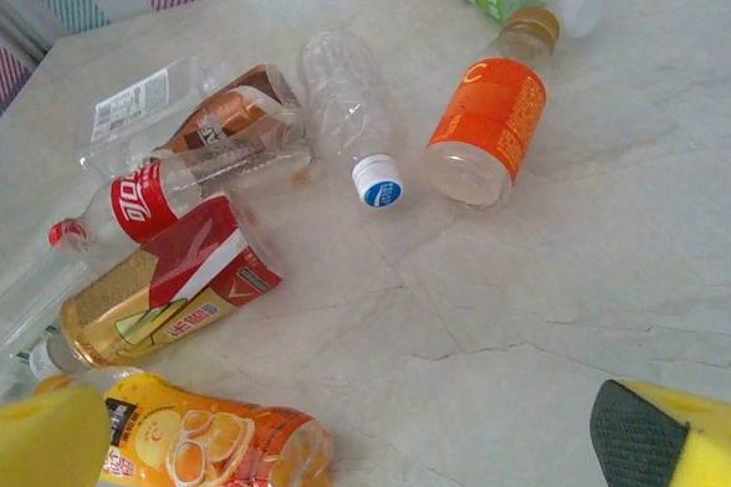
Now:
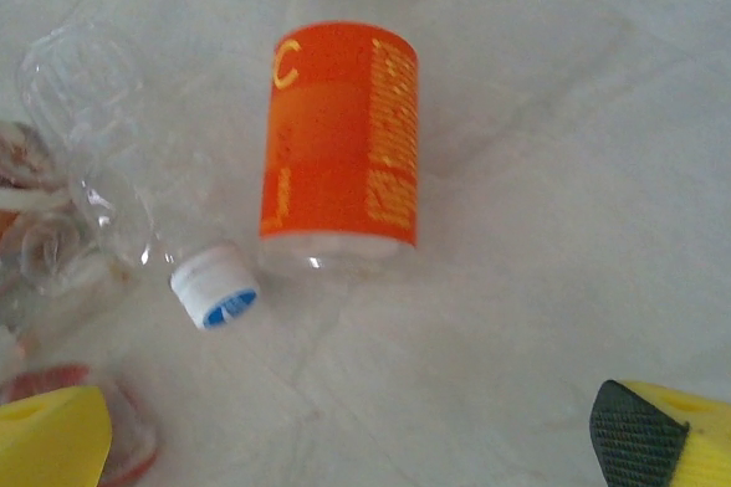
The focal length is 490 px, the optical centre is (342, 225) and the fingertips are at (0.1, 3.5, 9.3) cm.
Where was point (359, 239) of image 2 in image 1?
[488, 156]
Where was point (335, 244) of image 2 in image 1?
[473, 154]
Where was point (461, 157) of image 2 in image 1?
[551, 167]
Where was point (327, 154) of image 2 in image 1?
[485, 113]
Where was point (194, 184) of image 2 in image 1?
[389, 122]
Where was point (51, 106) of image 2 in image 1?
[319, 64]
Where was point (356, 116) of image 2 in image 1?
[506, 103]
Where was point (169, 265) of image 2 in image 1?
[354, 161]
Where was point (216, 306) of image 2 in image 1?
[380, 183]
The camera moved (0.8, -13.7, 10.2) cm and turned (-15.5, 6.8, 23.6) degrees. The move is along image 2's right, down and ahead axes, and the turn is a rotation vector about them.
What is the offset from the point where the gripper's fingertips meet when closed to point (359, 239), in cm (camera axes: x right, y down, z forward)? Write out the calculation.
In image 1: (488, 156)
Lens distortion: small
With the camera's turn undone = (488, 156) rotated by (15.5, -6.8, -23.6) degrees = (368, -27)
Disparity in y = -27 - 239 = -266 px
Pixels from centre = -27 - 225 = -252 px
Depth = (focal length * move down - pixels from centre * move ahead) / disparity = (490 * (-13.7) - (-252) * 10.2) / (-266) = (-6713 - (-2570.4)) / (-266) = -4142.6 / (-266) = 15.6 cm
Right of the camera = (x - centre x) * depth / focal length = (359 - 342) * 15.6 / 490 = 0.5 cm
Down from the camera = (y - centre y) * depth / focal length = (239 - 225) * 15.6 / 490 = 0.4 cm
Offset = (right, down, depth) - fingertips = (0.5, 0.4, 15.6) - (0.1, 3.5, 9.3) = (0.4, -3.1, 6.3) cm
Between the fingers? no
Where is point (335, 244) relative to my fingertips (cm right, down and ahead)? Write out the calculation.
In image 1: (473, 154)
Lens distortion: small
With the camera's turn undone = (473, 154) rotated by (15.5, -6.8, -23.6) degrees = (353, -23)
Disparity in y = -23 - 244 = -267 px
Pixels from centre = -23 - 225 = -248 px
Depth = (focal length * move down - pixels from centre * move ahead) / disparity = (490 * (-13.7) - (-248) * 10.2) / (-267) = (-6713 - (-2529.6)) / (-267) = -4183.4 / (-267) = 15.7 cm
Right of the camera = (x - centre x) * depth / focal length = (335 - 342) * 15.7 / 490 = -0.2 cm
Down from the camera = (y - centre y) * depth / focal length = (244 - 225) * 15.7 / 490 = 0.6 cm
Offset = (right, down, depth) - fingertips = (-0.2, 0.6, 15.7) - (0.1, 3.5, 9.3) = (-0.3, -2.9, 6.4) cm
Between the fingers? no
